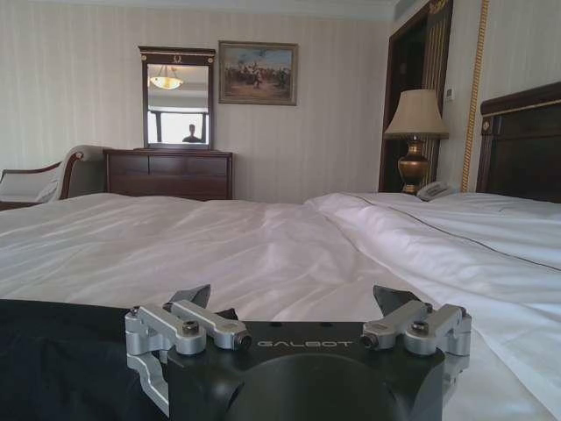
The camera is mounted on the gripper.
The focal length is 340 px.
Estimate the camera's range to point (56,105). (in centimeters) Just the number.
344.9
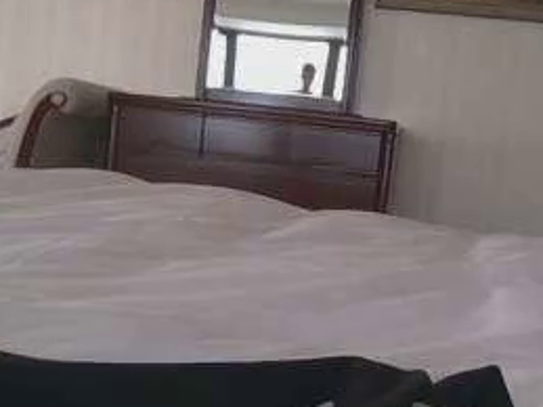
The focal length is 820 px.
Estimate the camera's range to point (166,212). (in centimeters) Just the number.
111.3
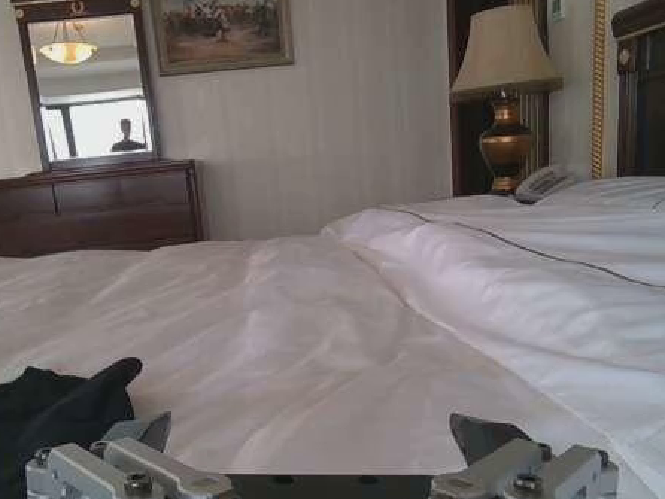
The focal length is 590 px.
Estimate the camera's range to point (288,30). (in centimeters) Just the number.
353.9
